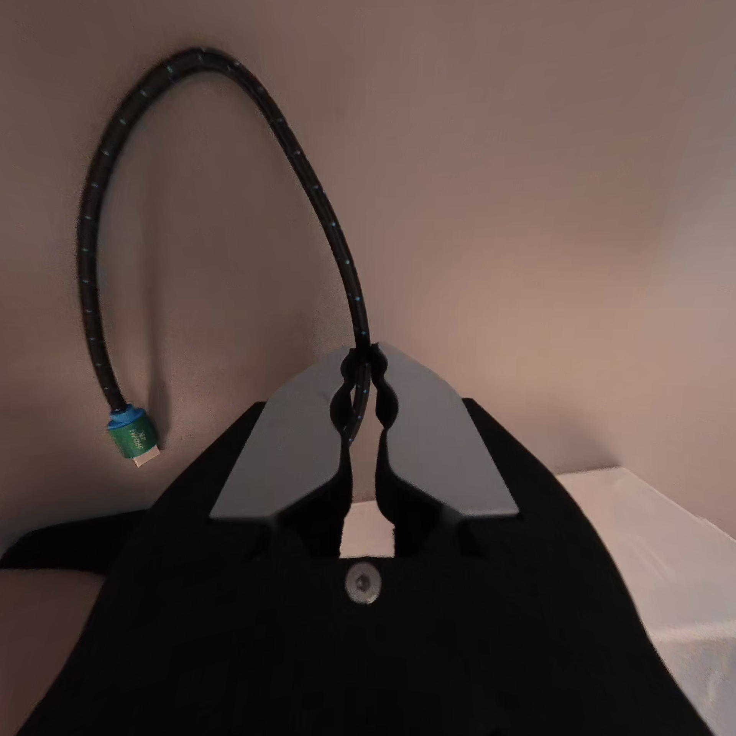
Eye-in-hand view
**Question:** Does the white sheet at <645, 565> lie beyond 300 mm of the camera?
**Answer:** no

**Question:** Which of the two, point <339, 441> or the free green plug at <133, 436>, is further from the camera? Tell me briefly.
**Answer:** The free green plug at <133, 436> lies farther out.

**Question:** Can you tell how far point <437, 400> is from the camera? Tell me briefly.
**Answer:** Point <437, 400> sits about 96 mm away.

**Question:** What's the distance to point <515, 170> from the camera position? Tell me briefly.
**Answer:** Roughly 148 mm.

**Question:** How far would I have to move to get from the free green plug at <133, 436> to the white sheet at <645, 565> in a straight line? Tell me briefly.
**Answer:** Around 278 mm.

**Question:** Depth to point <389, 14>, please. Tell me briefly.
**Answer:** About 127 mm from the camera.

